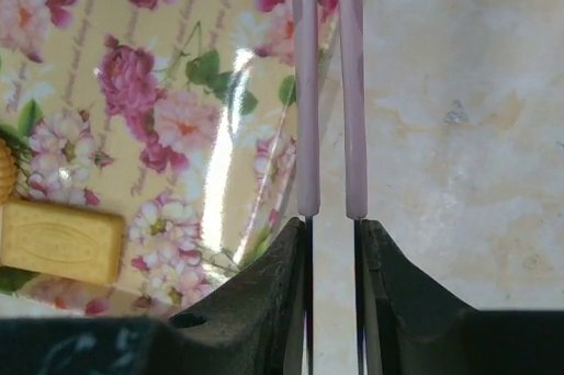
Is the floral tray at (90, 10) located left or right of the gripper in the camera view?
Left
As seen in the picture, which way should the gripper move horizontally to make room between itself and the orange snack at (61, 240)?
Right
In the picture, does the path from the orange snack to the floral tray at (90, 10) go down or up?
Up
